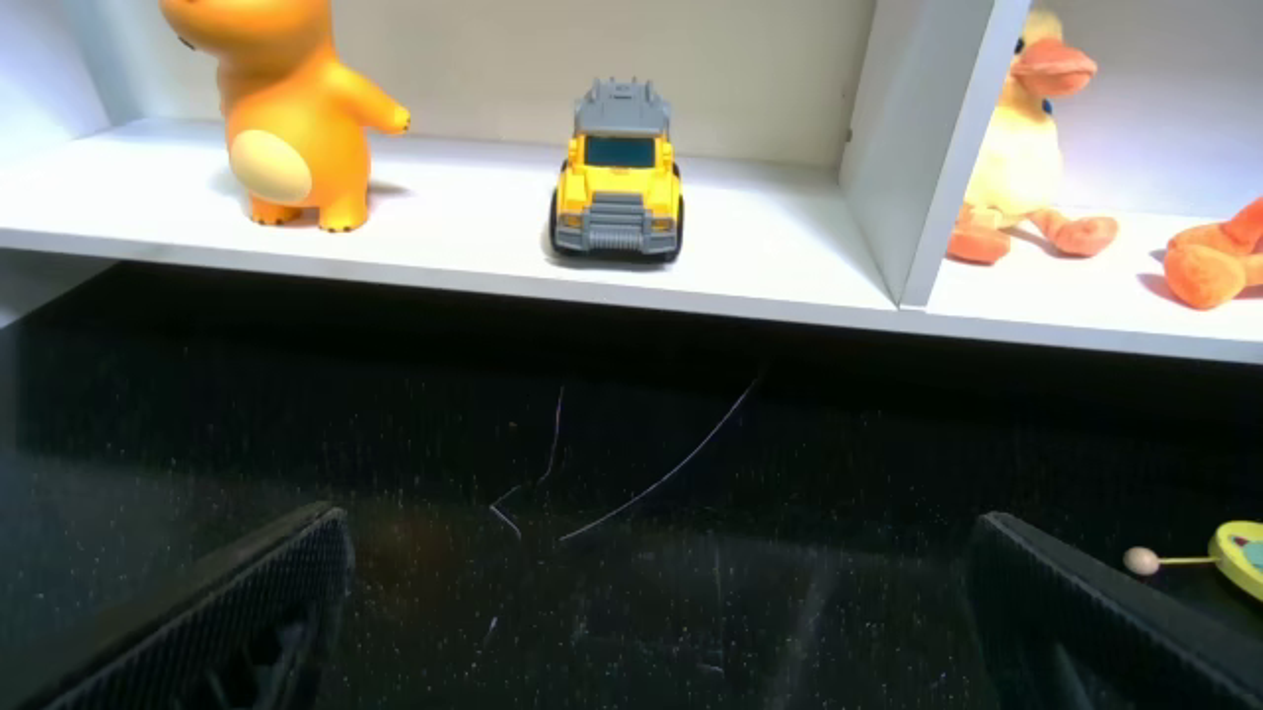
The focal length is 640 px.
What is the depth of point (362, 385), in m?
0.38
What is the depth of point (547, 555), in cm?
28.3
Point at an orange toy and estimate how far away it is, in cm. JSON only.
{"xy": [1212, 263], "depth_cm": 29.1}
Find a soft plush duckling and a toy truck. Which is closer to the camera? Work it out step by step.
Soft plush duckling: pixel (1015, 184), depth ≈ 33.2 cm
Toy truck: pixel (616, 196), depth ≈ 28.6 cm
Compare the depths: 28.6 < 33.2
Closer: toy truck
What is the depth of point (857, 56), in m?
0.40
